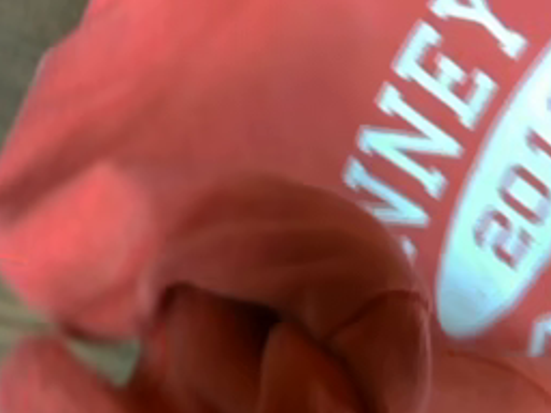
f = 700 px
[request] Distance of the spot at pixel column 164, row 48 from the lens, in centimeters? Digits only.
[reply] 21.4
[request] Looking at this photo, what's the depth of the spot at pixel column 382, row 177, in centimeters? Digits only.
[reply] 25.5
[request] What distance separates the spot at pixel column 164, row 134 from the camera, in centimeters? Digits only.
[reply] 22.1
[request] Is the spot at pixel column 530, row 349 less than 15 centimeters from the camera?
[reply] no
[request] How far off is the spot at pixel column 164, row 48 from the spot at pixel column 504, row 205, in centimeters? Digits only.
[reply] 14.9
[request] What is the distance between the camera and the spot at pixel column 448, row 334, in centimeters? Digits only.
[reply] 28.5
